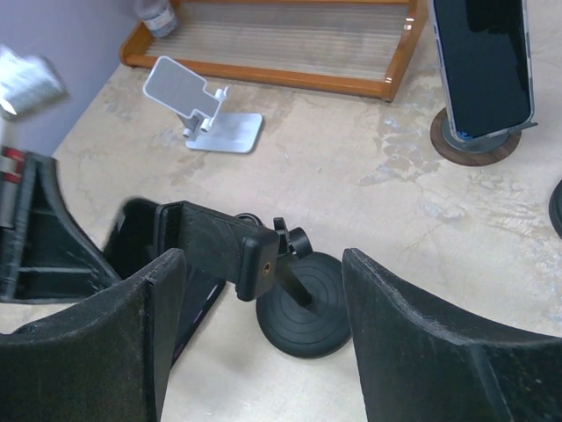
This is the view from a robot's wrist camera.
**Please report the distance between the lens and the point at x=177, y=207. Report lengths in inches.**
8.8 in

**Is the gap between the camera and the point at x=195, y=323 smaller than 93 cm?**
yes

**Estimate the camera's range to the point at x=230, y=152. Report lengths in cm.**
53.2 cm

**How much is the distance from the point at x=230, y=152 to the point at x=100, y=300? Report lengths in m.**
0.453 m

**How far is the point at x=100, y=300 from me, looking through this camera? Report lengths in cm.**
9.2 cm

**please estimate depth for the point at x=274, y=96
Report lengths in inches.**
22.2 in

